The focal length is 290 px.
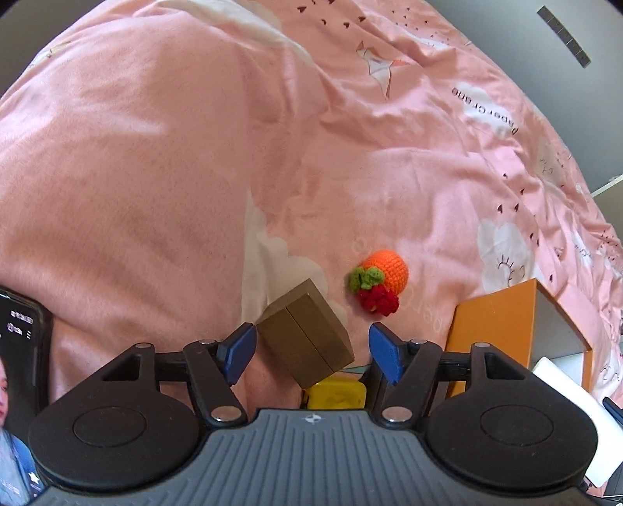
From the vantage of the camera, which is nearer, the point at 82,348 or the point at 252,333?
the point at 82,348

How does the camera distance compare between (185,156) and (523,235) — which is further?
(523,235)

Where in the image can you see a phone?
(19, 373)

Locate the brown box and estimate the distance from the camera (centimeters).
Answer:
(307, 336), 18.9 centimeters

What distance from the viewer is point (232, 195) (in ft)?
0.55

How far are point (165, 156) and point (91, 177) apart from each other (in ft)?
0.13

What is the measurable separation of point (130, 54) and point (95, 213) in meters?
0.10

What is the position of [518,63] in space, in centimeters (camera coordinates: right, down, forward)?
(123.8, -118.4, 109.9)

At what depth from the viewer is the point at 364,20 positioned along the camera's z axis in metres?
0.35

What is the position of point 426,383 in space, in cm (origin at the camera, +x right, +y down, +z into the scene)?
(3.2, 3.5, 7.3)

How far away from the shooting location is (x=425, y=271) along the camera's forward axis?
0.29 m

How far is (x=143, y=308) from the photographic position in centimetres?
10.6

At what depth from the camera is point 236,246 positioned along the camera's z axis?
17.4cm

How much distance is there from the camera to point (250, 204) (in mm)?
196

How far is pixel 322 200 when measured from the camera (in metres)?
0.27

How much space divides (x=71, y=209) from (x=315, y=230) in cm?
20.0

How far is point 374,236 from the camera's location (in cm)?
27.1

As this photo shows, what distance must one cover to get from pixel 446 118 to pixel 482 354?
0.44 meters

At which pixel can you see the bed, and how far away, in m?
(155, 155), 0.116 m

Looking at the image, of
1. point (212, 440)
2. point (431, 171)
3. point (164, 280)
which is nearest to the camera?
point (212, 440)
